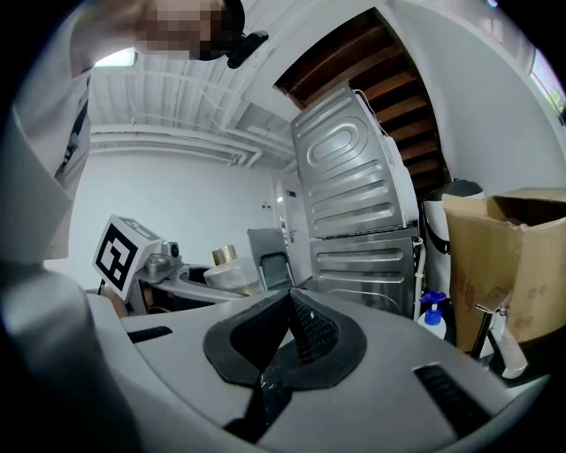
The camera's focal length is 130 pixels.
pixel (368, 275) compared to pixel (192, 131), nearer:
pixel (368, 275)
line length pixel (240, 254) to pixel (272, 134) (centimetres):
173
range pixel (317, 104) to pixel (285, 173) (centimetres):
216
